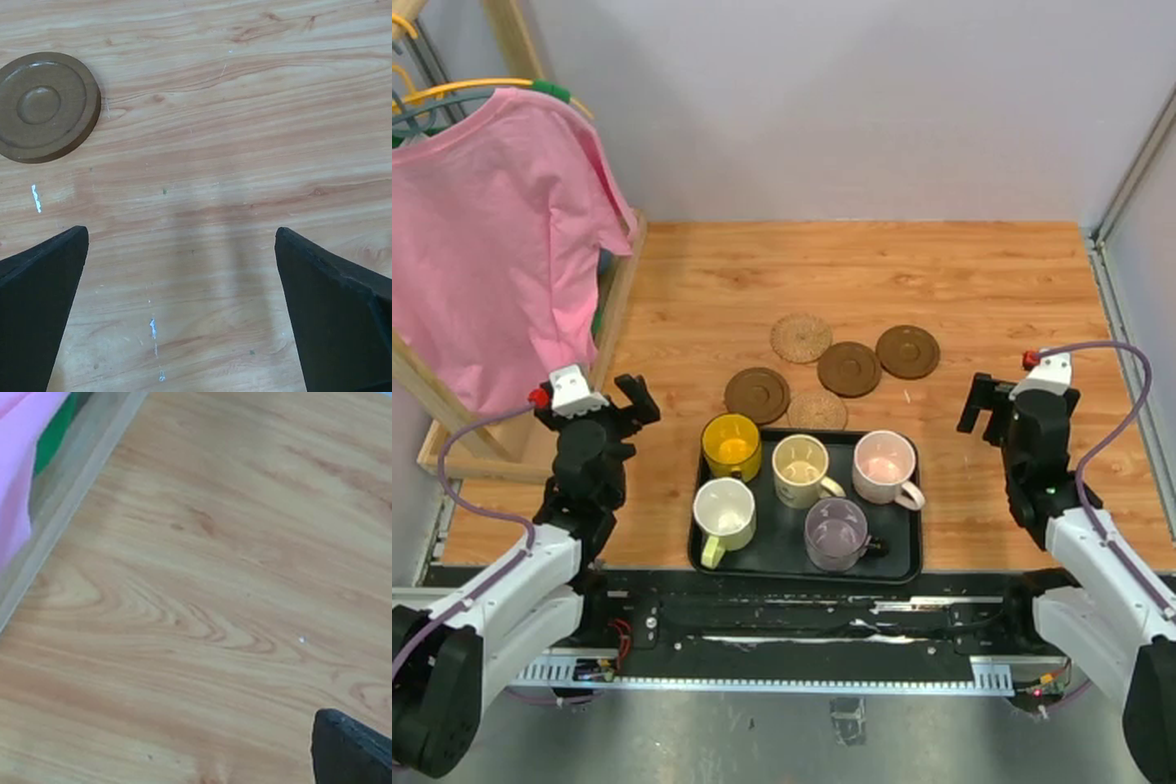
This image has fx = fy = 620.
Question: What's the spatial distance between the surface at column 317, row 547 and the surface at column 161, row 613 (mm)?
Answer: 131 mm.

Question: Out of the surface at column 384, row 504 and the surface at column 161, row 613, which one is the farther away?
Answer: The surface at column 384, row 504.

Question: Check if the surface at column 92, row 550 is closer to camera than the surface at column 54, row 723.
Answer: No.

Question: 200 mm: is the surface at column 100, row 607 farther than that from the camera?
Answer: Yes.

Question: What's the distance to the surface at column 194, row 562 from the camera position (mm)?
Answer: 375 mm.

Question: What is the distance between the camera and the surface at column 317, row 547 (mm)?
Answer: 419 mm.

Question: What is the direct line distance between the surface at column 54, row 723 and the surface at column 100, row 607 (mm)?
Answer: 75 mm.

